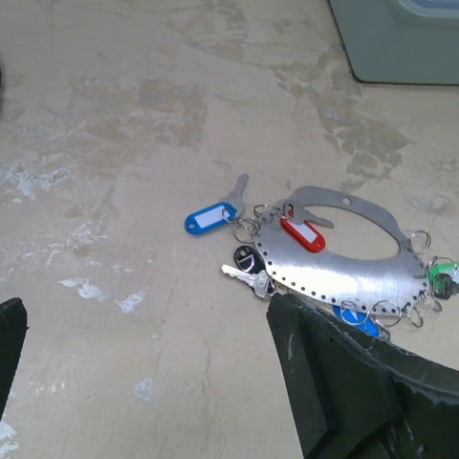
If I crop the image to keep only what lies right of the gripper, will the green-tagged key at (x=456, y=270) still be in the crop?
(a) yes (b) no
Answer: a
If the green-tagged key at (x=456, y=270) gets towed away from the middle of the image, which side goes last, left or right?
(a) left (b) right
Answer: a
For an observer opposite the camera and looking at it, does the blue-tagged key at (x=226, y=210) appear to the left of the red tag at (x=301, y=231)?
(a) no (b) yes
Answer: a
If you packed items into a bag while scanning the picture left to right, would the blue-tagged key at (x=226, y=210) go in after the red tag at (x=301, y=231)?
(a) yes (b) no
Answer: b
